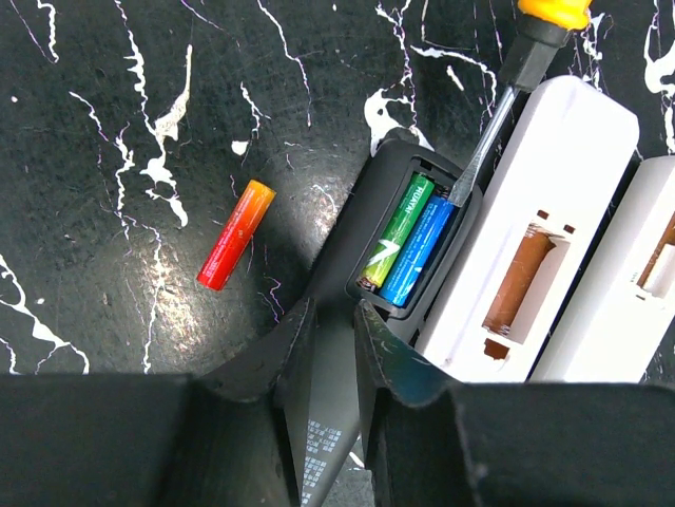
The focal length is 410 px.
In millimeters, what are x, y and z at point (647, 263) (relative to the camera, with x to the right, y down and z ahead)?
(131, 3, 173)

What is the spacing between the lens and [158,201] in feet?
0.498

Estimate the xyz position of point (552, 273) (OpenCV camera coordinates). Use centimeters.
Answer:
(8.6, 0.6, 16.5)

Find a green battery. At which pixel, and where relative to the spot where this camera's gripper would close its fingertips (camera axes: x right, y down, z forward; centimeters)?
[399,227], offset (2.4, -3.0, 0.0)

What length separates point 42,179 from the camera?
14.4 centimetres

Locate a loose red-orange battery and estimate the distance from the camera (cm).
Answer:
(234, 248), 15.1 cm

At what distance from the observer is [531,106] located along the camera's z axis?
0.531ft

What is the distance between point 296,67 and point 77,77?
0.077 m

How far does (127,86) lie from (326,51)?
7.4 cm

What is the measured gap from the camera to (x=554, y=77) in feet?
0.570

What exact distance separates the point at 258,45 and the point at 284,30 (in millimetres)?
11

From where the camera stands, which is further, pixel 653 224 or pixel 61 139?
pixel 653 224

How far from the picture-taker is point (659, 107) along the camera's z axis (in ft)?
0.607

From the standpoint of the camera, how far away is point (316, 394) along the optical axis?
0.508ft

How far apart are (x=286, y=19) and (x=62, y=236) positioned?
114 millimetres

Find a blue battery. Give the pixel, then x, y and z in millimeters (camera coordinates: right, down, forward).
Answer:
(420, 248), at (30, -3, 151)

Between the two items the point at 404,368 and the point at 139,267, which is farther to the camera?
the point at 139,267

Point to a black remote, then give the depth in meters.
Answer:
[347,243], 0.150 meters

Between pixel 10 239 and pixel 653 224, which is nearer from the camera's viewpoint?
pixel 10 239

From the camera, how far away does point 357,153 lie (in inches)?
6.41

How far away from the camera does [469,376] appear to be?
0.163m
